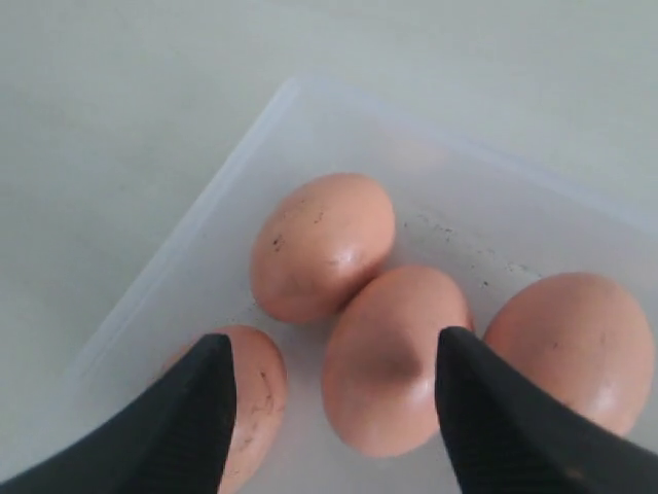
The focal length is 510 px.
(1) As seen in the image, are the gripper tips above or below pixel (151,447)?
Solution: above
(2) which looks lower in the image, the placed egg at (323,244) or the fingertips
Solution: the fingertips
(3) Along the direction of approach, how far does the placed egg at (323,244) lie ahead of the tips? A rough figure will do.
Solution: 0.04 m
